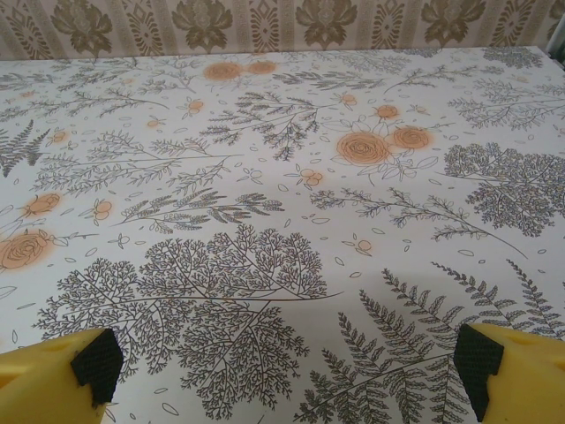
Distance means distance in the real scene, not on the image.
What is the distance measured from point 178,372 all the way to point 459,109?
11.55 inches

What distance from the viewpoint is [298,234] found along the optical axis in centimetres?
21.4

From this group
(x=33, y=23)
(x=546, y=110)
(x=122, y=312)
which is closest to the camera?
(x=122, y=312)

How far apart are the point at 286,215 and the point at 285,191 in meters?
0.022

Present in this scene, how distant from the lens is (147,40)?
411mm

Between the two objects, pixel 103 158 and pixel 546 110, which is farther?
pixel 546 110

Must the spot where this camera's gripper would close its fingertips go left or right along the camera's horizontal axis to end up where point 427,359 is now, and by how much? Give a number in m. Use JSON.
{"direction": "right", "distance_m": 0.066}

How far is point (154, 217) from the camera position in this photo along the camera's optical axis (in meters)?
0.227

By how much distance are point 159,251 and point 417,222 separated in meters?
0.161

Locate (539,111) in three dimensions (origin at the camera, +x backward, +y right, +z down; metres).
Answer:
(-0.292, 0.218, -0.086)

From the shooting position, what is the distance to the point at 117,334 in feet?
0.576

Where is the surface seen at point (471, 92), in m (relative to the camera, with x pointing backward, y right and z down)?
(-0.316, 0.173, -0.110)

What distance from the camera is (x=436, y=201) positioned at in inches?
8.97

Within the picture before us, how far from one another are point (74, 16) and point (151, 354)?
41.1 cm

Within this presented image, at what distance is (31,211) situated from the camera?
235mm

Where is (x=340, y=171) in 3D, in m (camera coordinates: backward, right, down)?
(-0.250, 0.040, -0.029)

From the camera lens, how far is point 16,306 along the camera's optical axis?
187mm

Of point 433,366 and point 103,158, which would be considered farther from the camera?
point 103,158

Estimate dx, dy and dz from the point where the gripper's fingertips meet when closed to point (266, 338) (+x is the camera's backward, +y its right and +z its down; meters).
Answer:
(-0.078, -0.011, 0.028)

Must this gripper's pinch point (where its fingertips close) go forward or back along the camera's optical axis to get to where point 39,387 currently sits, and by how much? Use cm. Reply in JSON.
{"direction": "back", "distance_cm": 2.9}

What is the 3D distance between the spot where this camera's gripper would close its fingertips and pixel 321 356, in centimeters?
8.1

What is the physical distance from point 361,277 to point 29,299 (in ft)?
0.609

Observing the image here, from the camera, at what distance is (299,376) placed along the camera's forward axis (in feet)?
0.523

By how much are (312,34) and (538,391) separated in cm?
41.8

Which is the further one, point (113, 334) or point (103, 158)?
point (103, 158)

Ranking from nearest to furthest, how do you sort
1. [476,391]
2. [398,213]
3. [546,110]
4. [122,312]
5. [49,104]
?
[476,391] → [122,312] → [398,213] → [546,110] → [49,104]

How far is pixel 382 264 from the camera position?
0.648ft
